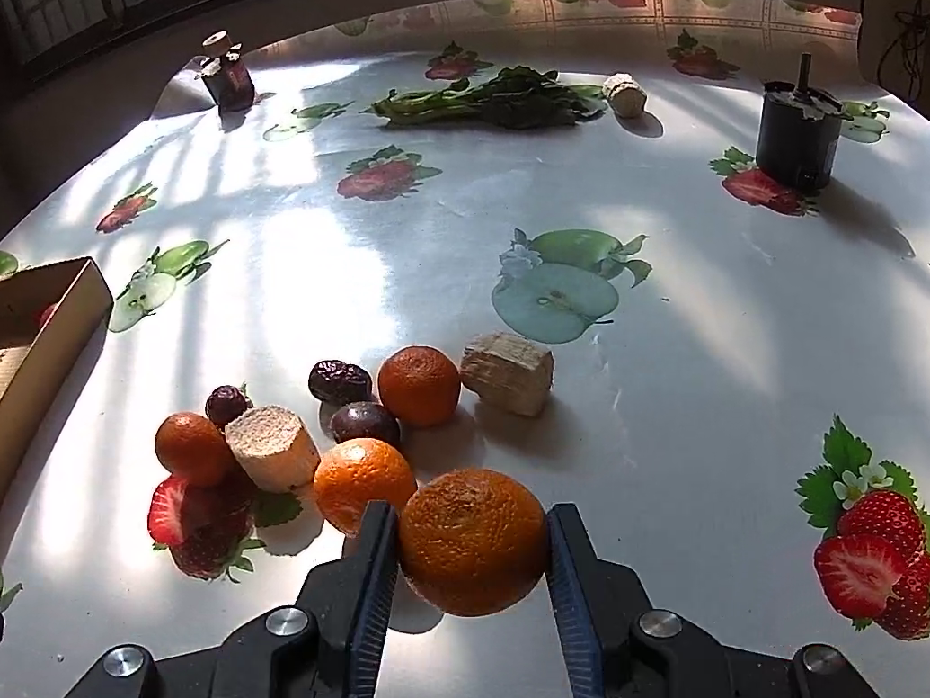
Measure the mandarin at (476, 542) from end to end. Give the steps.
Physical size ≈ 3.1 cm
Endpoints: (399, 542), (547, 542)
Size in the image = 547 - 399 = 148 px
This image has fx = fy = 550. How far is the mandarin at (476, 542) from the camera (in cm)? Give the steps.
Distance from the camera = focal length * physical size / size in the image = 550 * 3.1 / 148 = 11.5 cm
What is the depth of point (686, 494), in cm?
18.4
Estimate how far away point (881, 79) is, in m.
0.926
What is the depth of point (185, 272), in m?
0.331
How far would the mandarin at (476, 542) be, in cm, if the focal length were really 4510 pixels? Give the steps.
Distance from the camera = focal length * physical size / size in the image = 4510 * 3.1 / 148 = 94.5 cm
